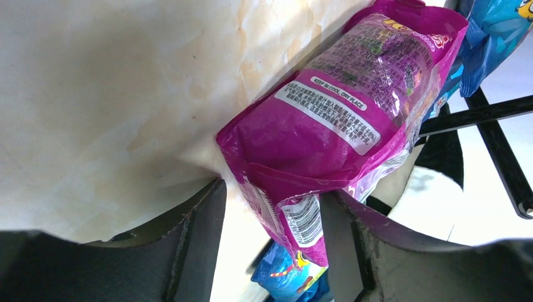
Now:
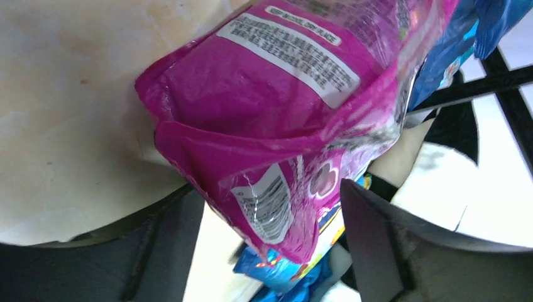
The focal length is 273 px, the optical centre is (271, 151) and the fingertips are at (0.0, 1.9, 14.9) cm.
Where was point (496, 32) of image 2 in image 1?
[477, 76]
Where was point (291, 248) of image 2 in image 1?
[320, 251]
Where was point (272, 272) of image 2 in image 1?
[283, 282]
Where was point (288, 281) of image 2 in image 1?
[294, 292]
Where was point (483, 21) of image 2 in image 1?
[467, 67]
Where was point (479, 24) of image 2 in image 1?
[463, 69]
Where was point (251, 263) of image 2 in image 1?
[267, 272]
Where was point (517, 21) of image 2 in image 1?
[494, 68]
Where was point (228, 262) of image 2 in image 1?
[245, 272]
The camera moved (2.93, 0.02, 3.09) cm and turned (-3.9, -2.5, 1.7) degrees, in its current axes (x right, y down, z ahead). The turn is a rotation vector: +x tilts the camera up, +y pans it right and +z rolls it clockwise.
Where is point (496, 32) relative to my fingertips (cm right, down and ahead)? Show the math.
Same point in image 1: (477, 76)
Lens distortion: small
Without the rotation = (477, 76) rotated by (3.9, 2.5, -1.7) degrees = (499, 46)
Disparity in y = 46 - 32 = 14 px
Pixels from centre = 46 - 151 = -105 px
Depth = (focal length · move down - pixels from centre · move ahead) / disparity = (273 · 0.02 - (-105) · 3.09) / 14 = (5.46 - (-324.45)) / 14 = 329.91 / 14 = 23.6 cm
Right of the camera ≈ 19.8 cm
Down from the camera ≈ -10.4 cm
Offset = (right, down, depth) - fingertips = (19.8, -10.4, 23.6) - (0.0, 1.9, 14.9) = (19.8, -12.3, 8.7) cm
Between the fingers? no
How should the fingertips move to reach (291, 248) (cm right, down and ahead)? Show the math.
Same point in image 1: (320, 251)
Lens distortion: small
Without the rotation = (320, 251) rotated by (3.9, 2.5, -1.7) degrees = (334, 230)
Disparity in x = 334 - 291 = 43 px
Pixels from centre = 334 - 271 = 63 px
Depth = (focal length · move right - pixels from centre · move ahead) / disparity = (273 · 2.93 - 63 · 3.09) / 43 = (799.89 - 194.67) / 43 = 605.22 / 43 = 14.1 cm
Right of the camera = (x - centre x) · depth / focal length = (291 - 271) · 14.1 / 273 = 1.0 cm
Down from the camera = (y - centre y) · depth / focal length = (248 - 151) · 14.1 / 273 = 5.0 cm
Offset = (right, down, depth) - fingertips = (1.0, 5.0, 14.1) - (0.0, 1.9, 14.9) = (1.0, 3.1, -0.8) cm
Between the fingers? maybe
